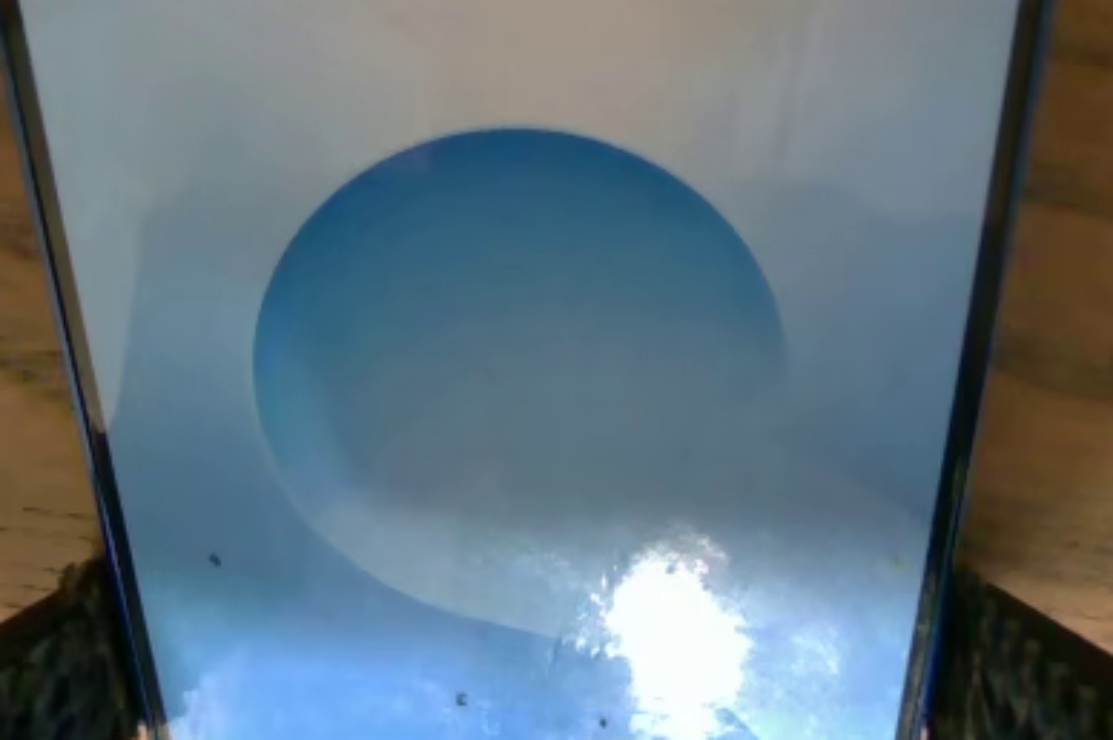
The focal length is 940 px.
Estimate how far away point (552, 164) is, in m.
0.07
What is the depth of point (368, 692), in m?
0.09
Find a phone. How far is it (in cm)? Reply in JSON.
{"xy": [523, 81], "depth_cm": 6.6}
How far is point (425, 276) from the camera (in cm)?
7.2
